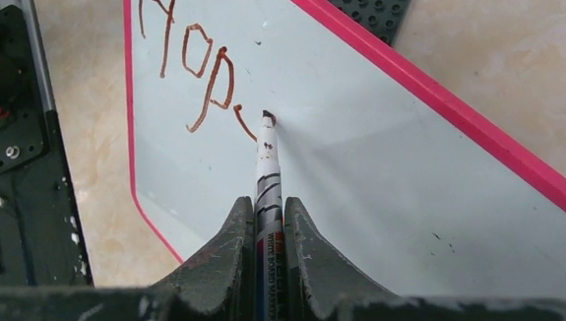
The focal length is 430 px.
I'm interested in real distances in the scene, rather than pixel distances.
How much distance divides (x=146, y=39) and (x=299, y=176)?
0.117 meters

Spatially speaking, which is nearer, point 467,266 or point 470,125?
point 470,125

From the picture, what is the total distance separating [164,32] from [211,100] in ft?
0.140

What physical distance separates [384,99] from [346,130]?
24 mm

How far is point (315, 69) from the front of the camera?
159mm

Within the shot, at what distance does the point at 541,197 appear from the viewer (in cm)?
12.0

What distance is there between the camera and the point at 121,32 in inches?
18.17

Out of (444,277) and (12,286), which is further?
(12,286)

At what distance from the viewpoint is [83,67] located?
0.466 meters

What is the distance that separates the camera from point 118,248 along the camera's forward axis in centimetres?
41.2

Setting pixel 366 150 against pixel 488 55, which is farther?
pixel 488 55

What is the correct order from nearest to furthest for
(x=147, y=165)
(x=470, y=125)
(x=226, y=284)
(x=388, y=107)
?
(x=226, y=284)
(x=470, y=125)
(x=388, y=107)
(x=147, y=165)

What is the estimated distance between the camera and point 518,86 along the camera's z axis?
0.345 m

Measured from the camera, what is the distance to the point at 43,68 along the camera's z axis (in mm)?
480

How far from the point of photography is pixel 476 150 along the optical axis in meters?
0.127

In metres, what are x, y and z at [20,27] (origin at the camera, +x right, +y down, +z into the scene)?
(-0.307, -0.156, 0.490)

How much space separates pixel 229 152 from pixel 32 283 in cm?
32.0

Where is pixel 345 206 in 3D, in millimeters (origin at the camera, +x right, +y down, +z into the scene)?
(27, 20, 186)

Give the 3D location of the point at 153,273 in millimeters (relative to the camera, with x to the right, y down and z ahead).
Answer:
(-120, 104, 398)

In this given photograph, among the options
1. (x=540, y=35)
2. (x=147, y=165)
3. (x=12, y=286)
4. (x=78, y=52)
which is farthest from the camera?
(x=78, y=52)

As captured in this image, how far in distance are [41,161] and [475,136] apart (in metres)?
0.453

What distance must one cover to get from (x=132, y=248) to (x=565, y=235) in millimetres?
370

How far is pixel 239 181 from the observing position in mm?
238
